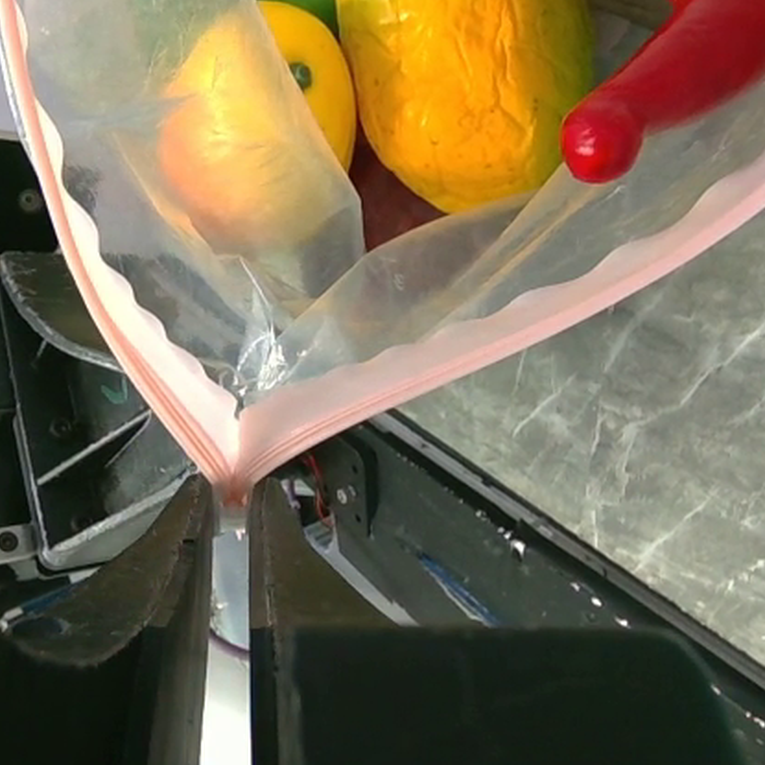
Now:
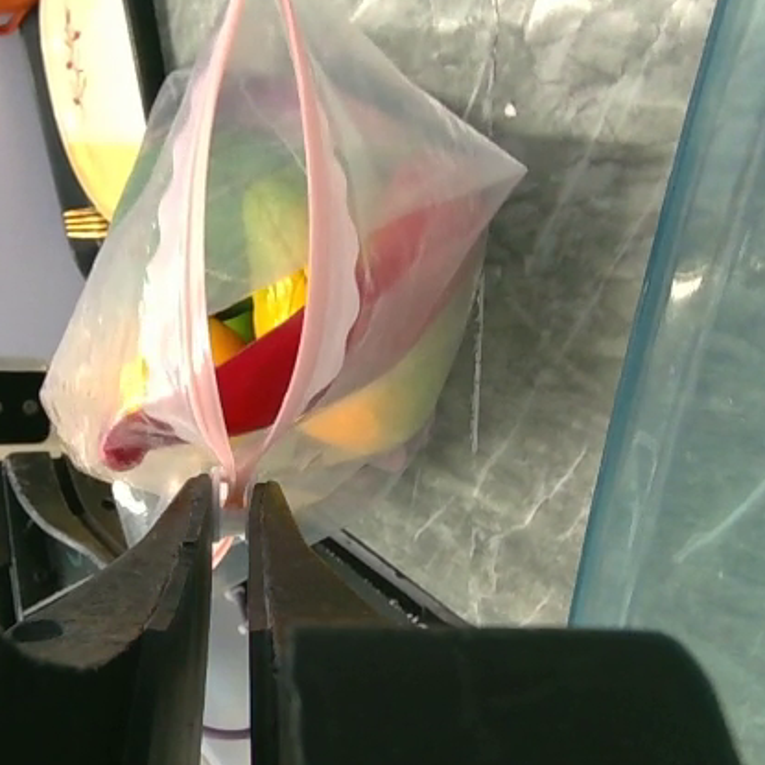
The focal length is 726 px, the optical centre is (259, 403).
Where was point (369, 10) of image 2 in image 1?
out of view
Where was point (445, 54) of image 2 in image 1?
out of view
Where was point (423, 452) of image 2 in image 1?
hidden
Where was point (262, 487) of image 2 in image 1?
on the gripper
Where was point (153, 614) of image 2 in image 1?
on the gripper
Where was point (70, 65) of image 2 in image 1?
out of view
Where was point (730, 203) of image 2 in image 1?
out of view
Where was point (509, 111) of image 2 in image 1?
out of view
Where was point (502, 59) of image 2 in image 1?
out of view
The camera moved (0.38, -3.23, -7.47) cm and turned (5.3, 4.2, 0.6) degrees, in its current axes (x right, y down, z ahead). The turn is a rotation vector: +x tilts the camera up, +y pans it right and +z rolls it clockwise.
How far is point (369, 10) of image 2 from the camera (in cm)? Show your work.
Match in image 1: out of view, so can't triangulate
Estimated depth ≈ 30.6 cm
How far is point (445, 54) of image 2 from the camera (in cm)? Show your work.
Match in image 1: out of view, so can't triangulate
Estimated depth ≈ 28.0 cm
